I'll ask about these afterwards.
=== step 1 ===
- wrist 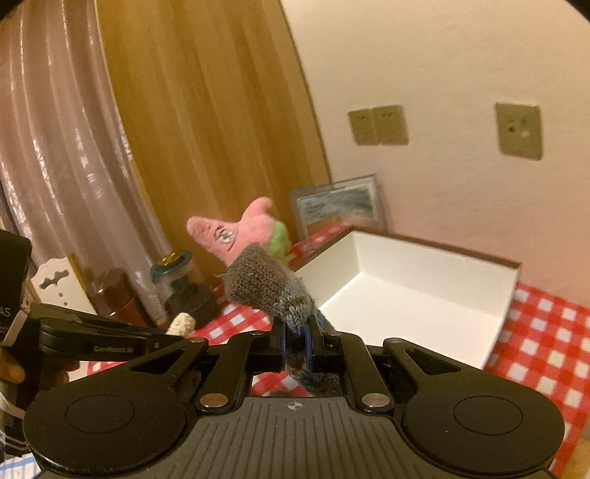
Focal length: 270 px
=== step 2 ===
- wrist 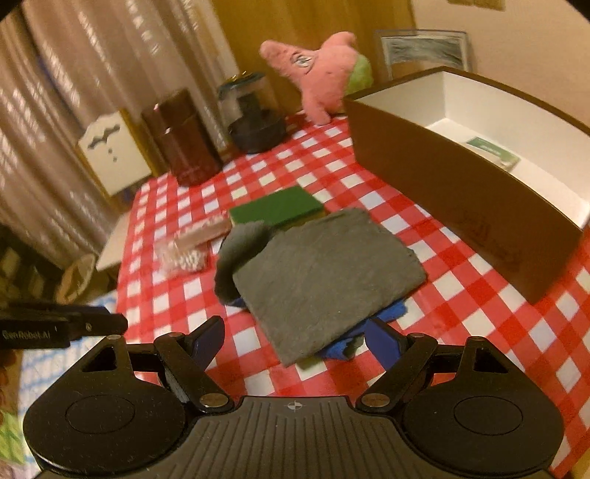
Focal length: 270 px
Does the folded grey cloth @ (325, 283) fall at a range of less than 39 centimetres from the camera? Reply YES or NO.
YES.
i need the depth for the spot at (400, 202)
Roughly 34.2 centimetres.
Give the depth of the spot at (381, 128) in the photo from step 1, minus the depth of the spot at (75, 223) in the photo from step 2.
-81.5 centimetres.
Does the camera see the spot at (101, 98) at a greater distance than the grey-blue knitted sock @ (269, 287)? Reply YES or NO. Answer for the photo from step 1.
YES.
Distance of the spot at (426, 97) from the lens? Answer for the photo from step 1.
Roughly 42.2 centimetres.
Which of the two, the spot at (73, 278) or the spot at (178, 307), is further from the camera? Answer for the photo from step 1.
The spot at (73, 278).
